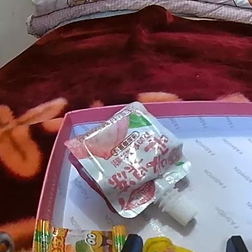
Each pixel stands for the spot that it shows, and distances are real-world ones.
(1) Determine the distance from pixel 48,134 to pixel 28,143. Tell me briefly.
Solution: ~2.3 centimetres
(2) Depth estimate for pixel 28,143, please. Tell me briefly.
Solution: About 23.1 centimetres from the camera.
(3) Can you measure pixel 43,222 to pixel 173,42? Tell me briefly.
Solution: About 45.5 centimetres apart.
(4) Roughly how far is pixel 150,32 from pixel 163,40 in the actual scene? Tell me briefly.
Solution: I'd say 6.6 centimetres.
